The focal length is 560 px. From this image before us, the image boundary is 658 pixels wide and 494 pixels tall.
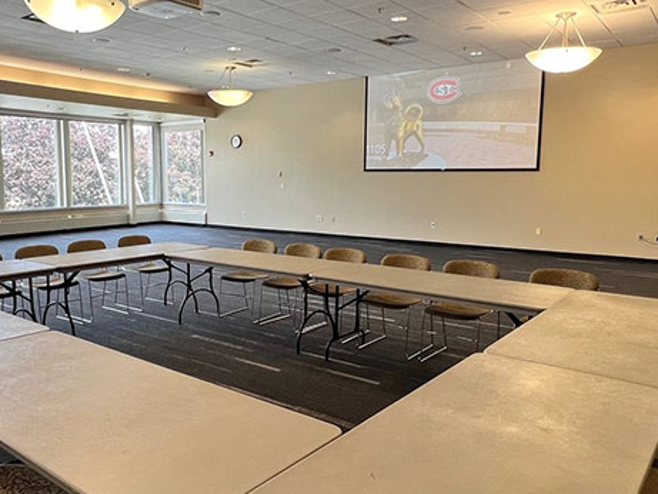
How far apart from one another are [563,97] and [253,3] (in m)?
5.81

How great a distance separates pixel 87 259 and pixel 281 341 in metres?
2.00

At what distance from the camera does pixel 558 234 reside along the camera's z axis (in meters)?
9.98

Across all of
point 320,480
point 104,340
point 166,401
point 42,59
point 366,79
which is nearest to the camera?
point 320,480

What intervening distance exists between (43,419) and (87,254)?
3.90m

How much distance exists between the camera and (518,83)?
32.5 feet

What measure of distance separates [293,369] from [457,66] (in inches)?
297

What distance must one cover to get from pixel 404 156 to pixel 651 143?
13.0 feet

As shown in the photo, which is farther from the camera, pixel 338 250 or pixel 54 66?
pixel 54 66

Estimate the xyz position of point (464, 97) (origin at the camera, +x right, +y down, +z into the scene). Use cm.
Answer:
(231, -266, 1038)

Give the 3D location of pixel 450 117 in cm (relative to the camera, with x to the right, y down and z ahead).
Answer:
(210, -235, 1057)

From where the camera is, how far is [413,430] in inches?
70.3

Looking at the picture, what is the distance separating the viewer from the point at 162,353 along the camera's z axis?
469 cm

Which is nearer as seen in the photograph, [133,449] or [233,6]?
[133,449]

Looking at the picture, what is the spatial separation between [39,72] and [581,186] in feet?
31.4

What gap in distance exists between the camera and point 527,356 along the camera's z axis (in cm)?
257

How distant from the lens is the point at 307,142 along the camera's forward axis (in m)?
12.2

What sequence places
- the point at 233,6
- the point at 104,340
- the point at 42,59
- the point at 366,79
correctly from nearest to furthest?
the point at 104,340
the point at 233,6
the point at 42,59
the point at 366,79

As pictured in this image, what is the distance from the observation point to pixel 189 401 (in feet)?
6.35

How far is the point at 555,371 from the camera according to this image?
2379 mm

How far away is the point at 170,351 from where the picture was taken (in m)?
4.72

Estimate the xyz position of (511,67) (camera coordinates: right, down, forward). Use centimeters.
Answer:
(296, -301, 987)

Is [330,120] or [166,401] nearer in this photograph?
[166,401]
